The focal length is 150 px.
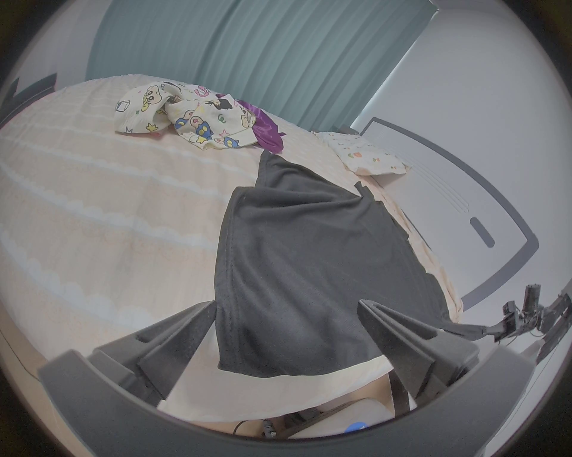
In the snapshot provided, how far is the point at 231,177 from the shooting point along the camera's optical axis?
22.6cm

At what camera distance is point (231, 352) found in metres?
0.087

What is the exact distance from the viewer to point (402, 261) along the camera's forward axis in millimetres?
318

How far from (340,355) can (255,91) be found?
5.695 feet

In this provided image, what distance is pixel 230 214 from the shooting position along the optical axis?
164 millimetres

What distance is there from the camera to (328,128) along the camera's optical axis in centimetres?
149.4

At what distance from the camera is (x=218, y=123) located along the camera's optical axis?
10.87 inches

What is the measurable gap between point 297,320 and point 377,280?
16.5cm

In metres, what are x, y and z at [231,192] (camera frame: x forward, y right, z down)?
(0.202, -0.073, -0.049)

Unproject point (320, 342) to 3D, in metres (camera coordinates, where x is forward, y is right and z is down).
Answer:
(0.118, 0.032, 0.102)

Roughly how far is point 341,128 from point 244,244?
1.782 m

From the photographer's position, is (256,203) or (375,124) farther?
(375,124)

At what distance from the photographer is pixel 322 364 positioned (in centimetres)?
10.5

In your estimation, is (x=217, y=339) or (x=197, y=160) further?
(x=197, y=160)

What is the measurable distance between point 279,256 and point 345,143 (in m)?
1.072

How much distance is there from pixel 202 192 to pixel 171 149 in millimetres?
117

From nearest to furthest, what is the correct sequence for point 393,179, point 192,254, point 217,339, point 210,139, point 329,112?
point 217,339 → point 192,254 → point 210,139 → point 393,179 → point 329,112

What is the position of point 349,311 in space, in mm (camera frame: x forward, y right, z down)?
(152, 72, 93)

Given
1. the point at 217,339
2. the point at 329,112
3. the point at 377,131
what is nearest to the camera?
the point at 217,339

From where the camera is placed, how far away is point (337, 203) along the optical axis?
306 millimetres

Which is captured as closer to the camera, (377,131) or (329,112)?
(377,131)

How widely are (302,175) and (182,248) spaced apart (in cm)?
27.9

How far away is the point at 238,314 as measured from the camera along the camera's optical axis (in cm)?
10.7
